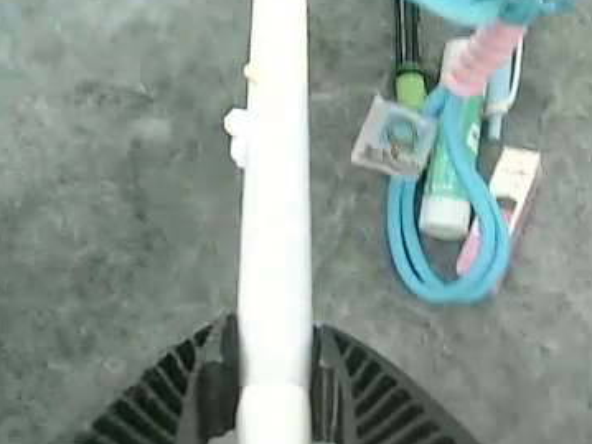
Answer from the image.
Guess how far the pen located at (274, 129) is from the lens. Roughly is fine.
approximately 0.16 m
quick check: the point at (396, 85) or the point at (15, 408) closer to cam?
the point at (15, 408)
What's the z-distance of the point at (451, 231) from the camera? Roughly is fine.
approximately 0.30 m
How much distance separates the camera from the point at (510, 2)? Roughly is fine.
approximately 0.22 m
